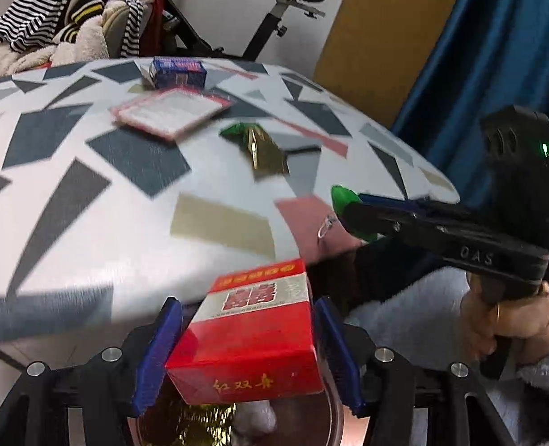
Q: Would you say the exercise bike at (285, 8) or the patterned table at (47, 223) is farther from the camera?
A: The exercise bike.
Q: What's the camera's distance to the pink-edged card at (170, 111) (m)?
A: Roughly 0.311 m.
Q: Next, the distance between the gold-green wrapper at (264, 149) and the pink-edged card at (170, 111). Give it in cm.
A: Roughly 13.8 cm.
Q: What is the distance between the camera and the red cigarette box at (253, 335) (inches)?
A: Roughly 3.8 in.
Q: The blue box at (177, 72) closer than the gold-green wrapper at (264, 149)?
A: Nope.
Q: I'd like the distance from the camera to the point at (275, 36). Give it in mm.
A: Roughly 1141 mm.
